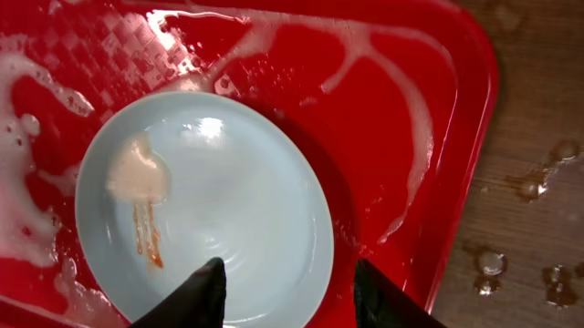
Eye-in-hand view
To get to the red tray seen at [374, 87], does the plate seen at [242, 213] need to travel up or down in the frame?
Up.
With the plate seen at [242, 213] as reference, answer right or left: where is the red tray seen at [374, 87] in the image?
Right.
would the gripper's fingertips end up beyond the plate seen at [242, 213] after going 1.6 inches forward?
No.
